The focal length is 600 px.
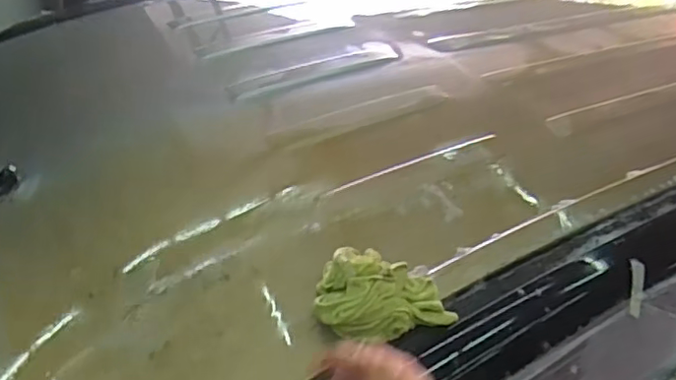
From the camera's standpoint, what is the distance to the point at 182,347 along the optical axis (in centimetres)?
64.4

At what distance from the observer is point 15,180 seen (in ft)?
2.783

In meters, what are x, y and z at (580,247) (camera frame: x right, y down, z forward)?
(0.310, 0.074, 0.764)

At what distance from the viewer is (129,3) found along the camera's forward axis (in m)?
1.249

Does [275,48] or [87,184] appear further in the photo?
[275,48]

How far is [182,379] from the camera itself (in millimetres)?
619

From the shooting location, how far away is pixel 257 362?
0.632 metres

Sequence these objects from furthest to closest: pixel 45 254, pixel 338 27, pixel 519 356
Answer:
pixel 338 27
pixel 45 254
pixel 519 356

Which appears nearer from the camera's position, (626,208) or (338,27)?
(626,208)

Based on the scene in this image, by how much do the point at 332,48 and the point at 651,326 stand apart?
2.253ft

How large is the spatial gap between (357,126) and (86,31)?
61.4cm

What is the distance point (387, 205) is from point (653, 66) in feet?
2.428

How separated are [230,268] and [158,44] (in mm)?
595

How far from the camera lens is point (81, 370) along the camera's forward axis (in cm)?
62.2

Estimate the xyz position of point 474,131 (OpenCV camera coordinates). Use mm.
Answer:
(206, -88, 904)

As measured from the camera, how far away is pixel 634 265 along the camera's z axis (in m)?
0.749

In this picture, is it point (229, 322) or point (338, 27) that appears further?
point (338, 27)

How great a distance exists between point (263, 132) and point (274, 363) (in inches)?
14.62

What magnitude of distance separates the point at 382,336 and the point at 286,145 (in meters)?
0.340

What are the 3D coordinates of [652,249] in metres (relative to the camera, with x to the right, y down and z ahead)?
(0.407, 0.077, 0.775)

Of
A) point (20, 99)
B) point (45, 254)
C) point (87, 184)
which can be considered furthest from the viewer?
point (20, 99)

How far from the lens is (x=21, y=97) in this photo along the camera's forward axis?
1041 mm

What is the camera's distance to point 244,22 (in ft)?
3.930
